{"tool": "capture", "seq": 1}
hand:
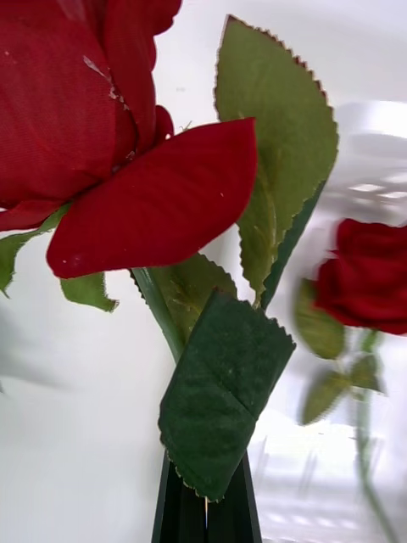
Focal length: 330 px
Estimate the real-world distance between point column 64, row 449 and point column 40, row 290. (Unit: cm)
The distance separating point column 64, row 449 and point column 40, row 290 is roughly 14.4 centimeters.

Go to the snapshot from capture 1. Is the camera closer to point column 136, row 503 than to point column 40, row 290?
No

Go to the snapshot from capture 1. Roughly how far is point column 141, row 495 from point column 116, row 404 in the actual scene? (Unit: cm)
Straight-line distance, point column 141, row 495 to point column 116, row 404: 9.6 centimeters.

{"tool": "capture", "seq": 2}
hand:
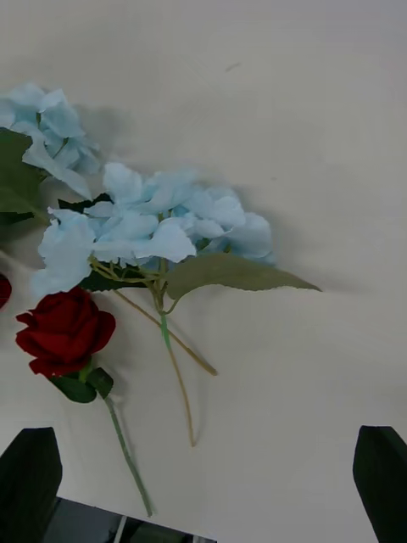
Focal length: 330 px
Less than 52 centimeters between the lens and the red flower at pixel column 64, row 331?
Yes

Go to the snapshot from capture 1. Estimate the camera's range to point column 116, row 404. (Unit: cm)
Along the camera's viewing axis, point column 116, row 404 is 28.6 centimeters out.

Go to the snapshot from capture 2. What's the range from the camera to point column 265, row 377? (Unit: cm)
Along the camera's viewing axis, point column 265, row 377 is 29.7 centimeters out.

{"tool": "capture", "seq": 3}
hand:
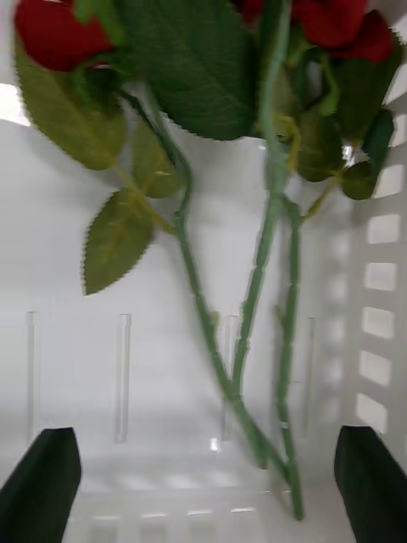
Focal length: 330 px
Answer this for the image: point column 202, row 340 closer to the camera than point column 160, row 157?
No

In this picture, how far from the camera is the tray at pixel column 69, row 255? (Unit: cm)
The tray at pixel column 69, row 255 appears at a camera distance of 17.7 centimeters.

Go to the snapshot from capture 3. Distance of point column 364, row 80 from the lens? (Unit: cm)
The z-distance from the camera to point column 364, row 80 is 17.7 centimeters.

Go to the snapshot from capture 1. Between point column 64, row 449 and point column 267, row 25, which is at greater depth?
Looking at point column 64, row 449 and point column 267, row 25, the one further back is point column 64, row 449.

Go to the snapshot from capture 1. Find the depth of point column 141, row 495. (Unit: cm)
Relative to the camera, point column 141, row 495 sits at a depth of 30.6 centimeters.

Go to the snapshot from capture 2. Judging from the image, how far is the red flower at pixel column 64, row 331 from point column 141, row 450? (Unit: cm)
The distance of the red flower at pixel column 64, row 331 from point column 141, row 450 is about 18.9 centimeters.

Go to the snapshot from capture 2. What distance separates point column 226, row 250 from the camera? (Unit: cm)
The range from the camera to point column 226, row 250 is 24.1 centimeters.

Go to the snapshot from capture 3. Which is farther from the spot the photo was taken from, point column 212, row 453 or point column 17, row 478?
Seen from the camera, of point column 212, row 453 and point column 17, row 478 the further one is point column 212, row 453.

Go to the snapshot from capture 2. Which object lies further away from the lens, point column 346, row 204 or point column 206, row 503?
Between point column 206, row 503 and point column 346, row 204, the one that lies farther from the camera is point column 206, row 503.

